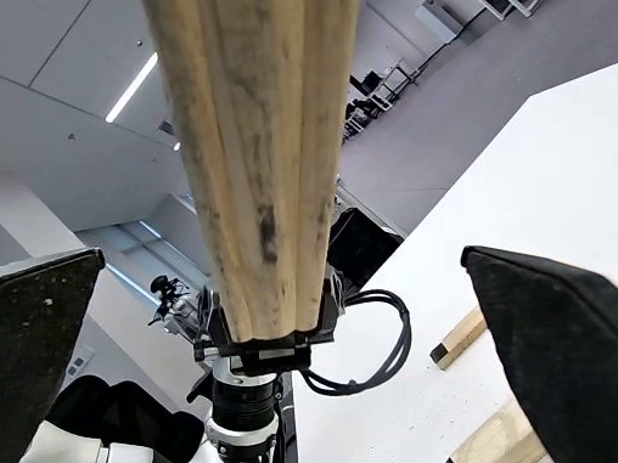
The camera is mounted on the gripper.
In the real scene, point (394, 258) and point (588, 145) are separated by 359 millimetres, point to point.
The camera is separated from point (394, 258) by 750 millimetres.
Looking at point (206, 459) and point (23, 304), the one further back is point (206, 459).
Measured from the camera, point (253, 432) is 334 millimetres away.
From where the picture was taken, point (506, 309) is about 81 millimetres away.
